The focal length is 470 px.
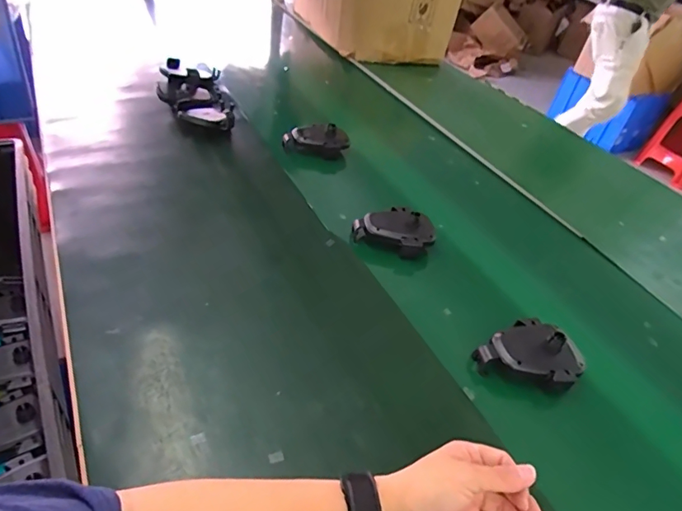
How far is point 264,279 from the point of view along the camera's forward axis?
570 millimetres

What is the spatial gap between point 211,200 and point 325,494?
17.68 inches

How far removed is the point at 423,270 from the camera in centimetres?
68.1

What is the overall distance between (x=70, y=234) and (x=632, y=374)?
2.337ft

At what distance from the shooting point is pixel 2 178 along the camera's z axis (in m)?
0.740

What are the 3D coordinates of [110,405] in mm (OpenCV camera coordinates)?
(-211, 137, 432)

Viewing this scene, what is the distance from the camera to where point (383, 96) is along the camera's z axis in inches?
49.29

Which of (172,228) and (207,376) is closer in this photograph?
(207,376)

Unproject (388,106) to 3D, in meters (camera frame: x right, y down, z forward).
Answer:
(0.126, -0.399, 1.267)

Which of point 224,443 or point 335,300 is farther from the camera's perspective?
point 335,300

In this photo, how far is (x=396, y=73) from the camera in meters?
1.213

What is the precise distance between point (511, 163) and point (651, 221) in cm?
47.2

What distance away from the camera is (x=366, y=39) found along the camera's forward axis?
3.699ft

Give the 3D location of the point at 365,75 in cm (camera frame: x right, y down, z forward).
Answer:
(6.3, -46.0, 120.7)

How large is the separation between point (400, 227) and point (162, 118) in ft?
1.498

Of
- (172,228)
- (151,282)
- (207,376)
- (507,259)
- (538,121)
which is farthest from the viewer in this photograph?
(538,121)

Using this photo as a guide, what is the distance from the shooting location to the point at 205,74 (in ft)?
2.961

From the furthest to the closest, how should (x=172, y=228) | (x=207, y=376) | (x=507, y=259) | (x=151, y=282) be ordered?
(x=507, y=259) > (x=172, y=228) > (x=151, y=282) > (x=207, y=376)

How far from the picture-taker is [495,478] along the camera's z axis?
0.358 m

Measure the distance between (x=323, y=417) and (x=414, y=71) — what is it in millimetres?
1016

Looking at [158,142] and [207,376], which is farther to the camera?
[158,142]

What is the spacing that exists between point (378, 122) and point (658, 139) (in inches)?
67.86

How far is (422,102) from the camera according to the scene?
4.081 feet
